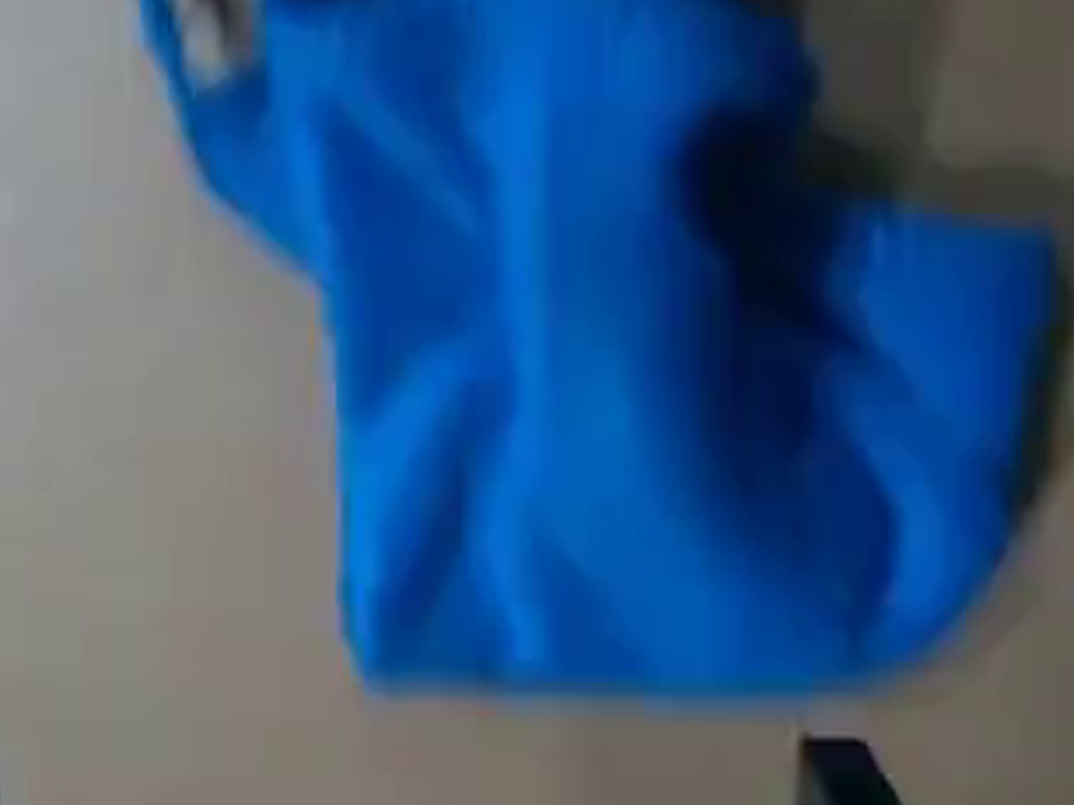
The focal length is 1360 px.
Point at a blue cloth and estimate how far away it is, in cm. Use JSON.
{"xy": [680, 411], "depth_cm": 18.5}
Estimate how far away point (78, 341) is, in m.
0.23
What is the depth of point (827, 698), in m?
0.25
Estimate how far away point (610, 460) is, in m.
0.19
